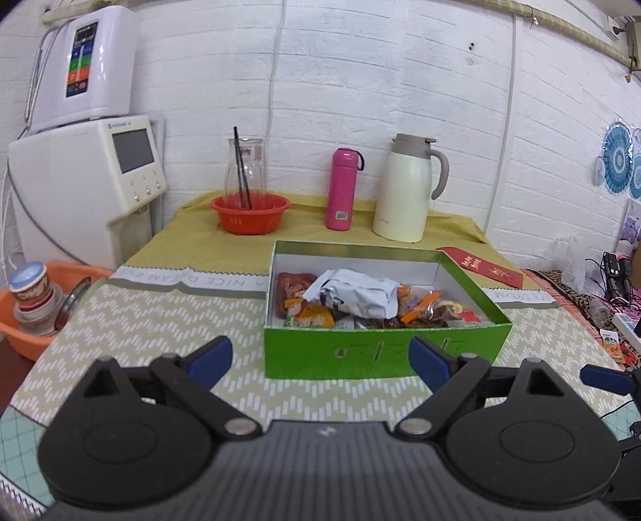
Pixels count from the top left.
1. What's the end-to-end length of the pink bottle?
7.9 inches
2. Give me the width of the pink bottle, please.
2.4 inches
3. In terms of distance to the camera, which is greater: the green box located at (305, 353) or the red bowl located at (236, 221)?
the red bowl
